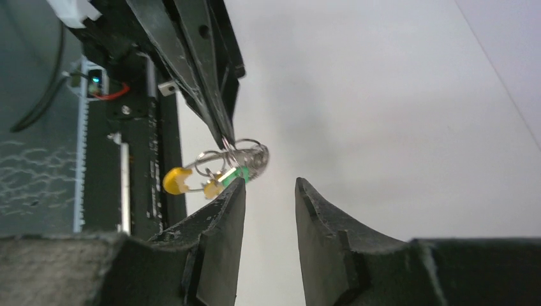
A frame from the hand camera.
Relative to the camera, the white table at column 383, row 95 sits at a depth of 22 in.
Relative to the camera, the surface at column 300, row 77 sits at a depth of 22 in.
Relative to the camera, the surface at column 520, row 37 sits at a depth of 25 in.
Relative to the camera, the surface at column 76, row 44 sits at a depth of 21 in.
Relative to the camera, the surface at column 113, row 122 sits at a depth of 19 in.
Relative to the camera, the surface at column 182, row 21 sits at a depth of 7 in.
